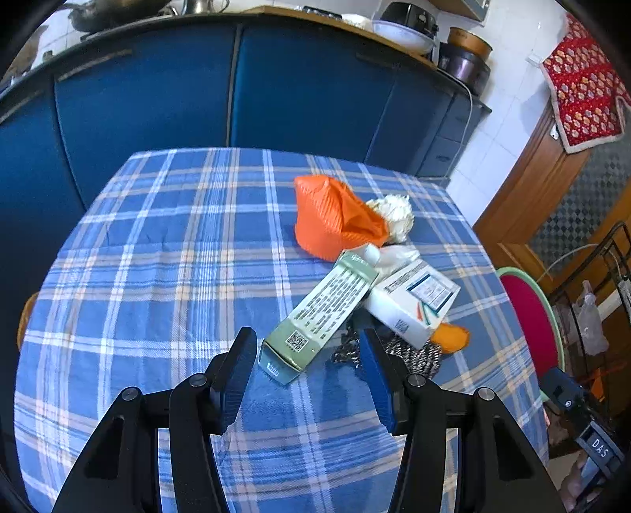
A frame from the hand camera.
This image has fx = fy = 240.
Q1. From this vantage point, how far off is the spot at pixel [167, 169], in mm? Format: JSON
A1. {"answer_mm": 277}

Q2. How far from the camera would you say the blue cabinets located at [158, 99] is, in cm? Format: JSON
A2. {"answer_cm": 31.1}

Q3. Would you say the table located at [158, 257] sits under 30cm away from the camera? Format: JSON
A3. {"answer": true}

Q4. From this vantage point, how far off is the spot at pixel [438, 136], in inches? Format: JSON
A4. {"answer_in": 32.9}

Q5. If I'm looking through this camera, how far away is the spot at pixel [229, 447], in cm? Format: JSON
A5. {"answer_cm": 11.9}

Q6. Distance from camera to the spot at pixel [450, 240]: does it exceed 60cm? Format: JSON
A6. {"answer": false}

